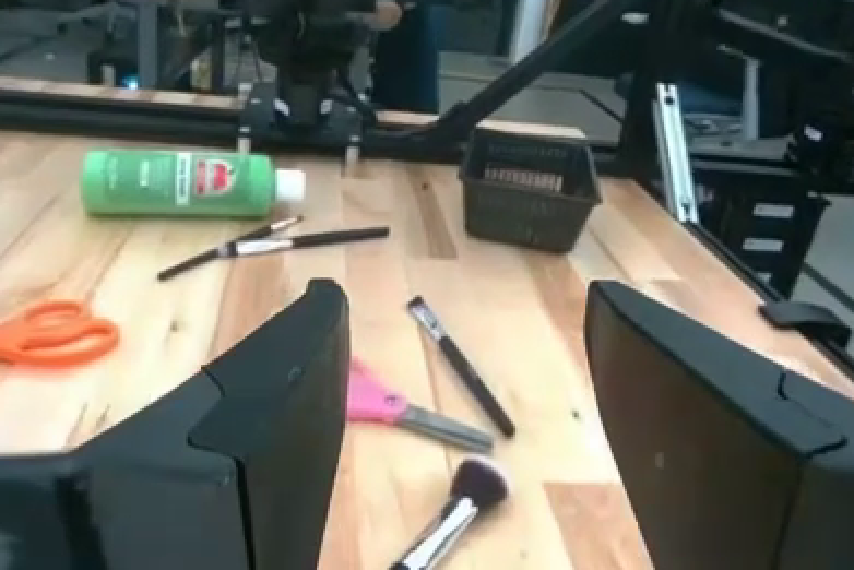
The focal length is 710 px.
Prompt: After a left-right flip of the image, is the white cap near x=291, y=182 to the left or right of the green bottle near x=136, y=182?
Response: left

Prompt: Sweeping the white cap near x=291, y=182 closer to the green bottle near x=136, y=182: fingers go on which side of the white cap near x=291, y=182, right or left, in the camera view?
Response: right

